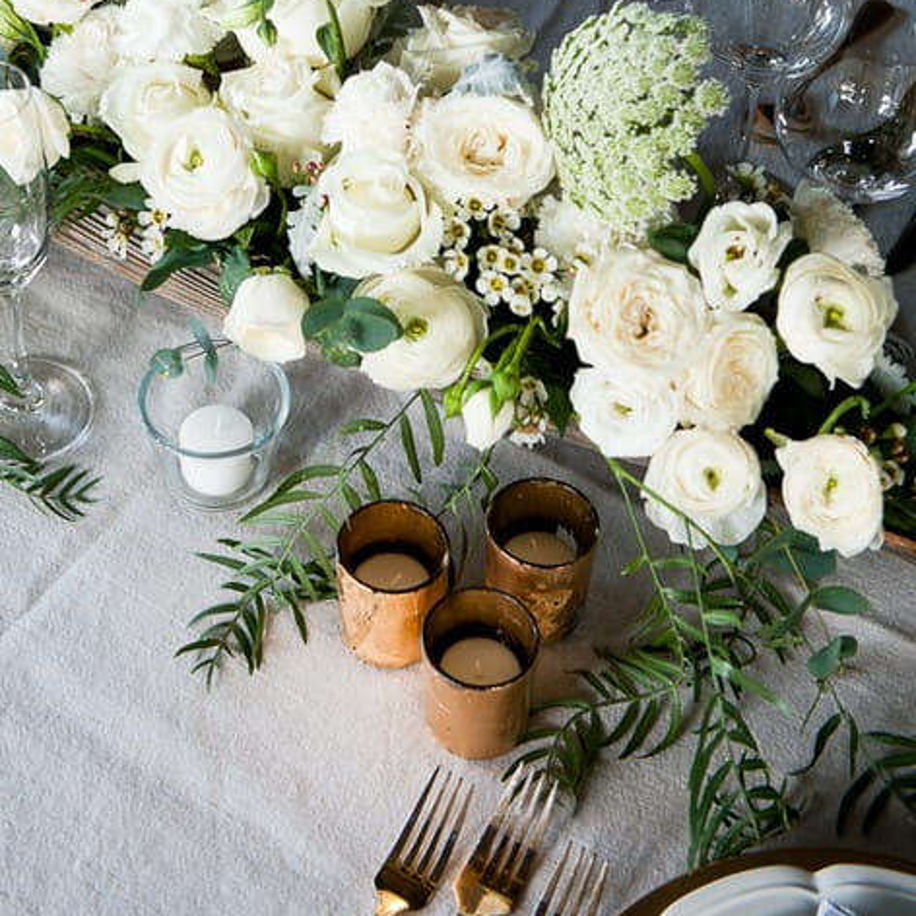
Prompt: width of the copper votive holder at pixel (x=480, y=670) (meters)? Answer in JSON.
Response: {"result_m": 0.05}

